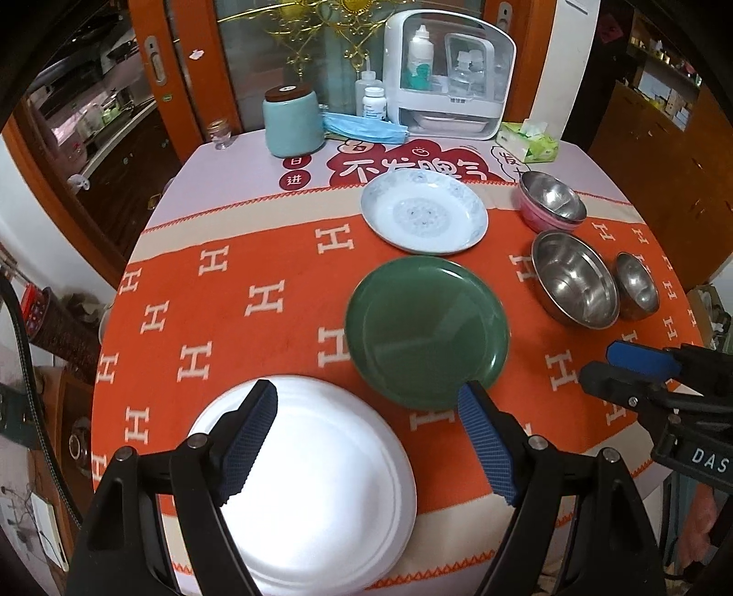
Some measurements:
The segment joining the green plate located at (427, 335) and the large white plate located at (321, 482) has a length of 18.3 centimeters.
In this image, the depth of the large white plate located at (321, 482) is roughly 22.2 centimeters.
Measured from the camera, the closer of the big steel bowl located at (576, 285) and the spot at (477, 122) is the big steel bowl located at (576, 285).
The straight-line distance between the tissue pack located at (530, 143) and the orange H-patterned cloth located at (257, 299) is 60.4 centimeters.
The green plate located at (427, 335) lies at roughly 29.5 centimeters from the camera.
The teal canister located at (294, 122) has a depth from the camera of 41.2 centimeters.
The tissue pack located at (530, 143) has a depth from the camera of 44.5 centimeters.
